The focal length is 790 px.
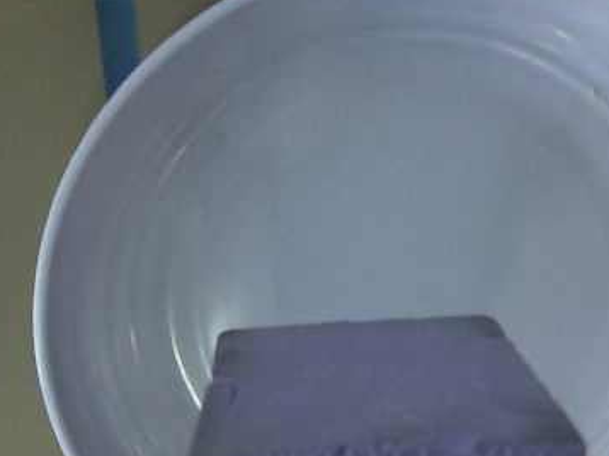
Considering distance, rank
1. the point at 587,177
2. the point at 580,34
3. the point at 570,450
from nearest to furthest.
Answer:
the point at 570,450 → the point at 580,34 → the point at 587,177

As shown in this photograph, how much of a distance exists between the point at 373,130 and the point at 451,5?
0.04 meters

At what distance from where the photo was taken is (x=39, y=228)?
8.78 inches

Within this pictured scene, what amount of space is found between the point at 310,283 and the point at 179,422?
0.190 feet

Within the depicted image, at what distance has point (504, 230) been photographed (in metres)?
0.22

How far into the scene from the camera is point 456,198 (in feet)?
0.72

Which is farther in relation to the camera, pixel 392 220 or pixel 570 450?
pixel 392 220

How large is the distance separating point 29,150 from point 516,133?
0.13 meters

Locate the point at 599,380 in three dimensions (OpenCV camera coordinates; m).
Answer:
(0.090, 0.046, 0.236)

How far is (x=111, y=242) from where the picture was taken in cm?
21.0

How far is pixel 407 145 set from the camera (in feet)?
0.71

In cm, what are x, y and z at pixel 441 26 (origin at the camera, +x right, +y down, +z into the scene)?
(3.4, -5.1, 20.1)

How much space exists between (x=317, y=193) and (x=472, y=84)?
5.0cm

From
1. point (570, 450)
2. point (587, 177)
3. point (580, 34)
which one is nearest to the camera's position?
point (570, 450)

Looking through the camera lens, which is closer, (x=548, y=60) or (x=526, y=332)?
(x=548, y=60)

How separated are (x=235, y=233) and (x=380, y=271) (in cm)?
4.3

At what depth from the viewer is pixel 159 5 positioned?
0.21 meters

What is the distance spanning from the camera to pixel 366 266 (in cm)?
22.5

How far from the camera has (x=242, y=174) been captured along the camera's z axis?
21.5 centimetres

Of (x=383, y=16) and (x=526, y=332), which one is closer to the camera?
(x=383, y=16)

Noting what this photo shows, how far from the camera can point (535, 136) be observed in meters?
0.21

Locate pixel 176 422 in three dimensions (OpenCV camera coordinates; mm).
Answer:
(-38, 58, 232)

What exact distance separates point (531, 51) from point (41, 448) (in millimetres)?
184
